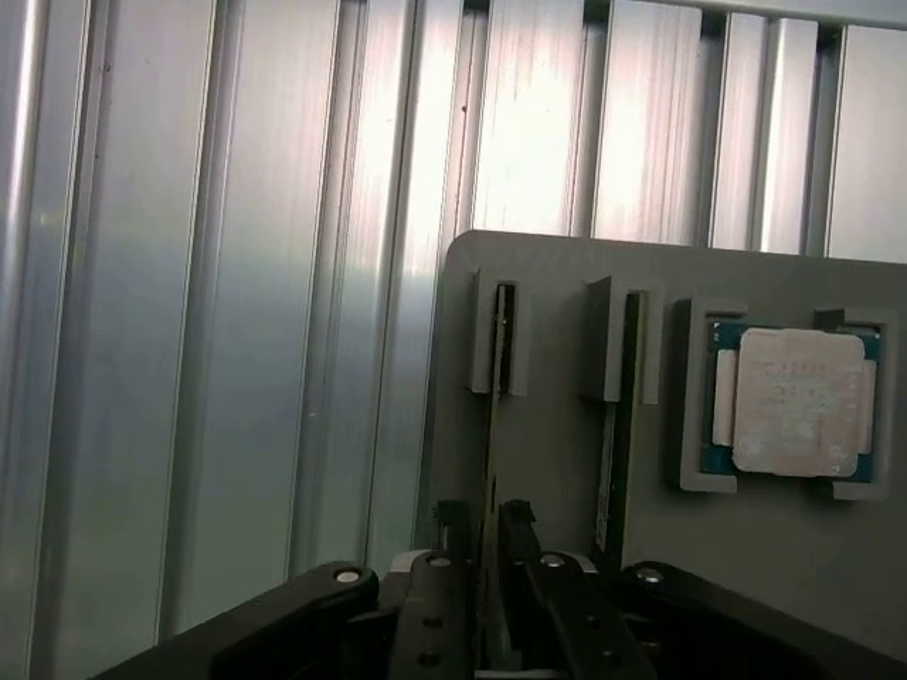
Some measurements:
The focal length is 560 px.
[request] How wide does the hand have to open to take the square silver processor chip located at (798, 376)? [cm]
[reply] Approximately 3.8 centimeters.
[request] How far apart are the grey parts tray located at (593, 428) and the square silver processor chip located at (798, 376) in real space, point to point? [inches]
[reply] Approximately 2.4 inches.
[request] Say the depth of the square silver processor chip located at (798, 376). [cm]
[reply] Approximately 16.2 centimeters.
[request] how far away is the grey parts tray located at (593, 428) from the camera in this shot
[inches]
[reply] Approximately 6.8 inches.
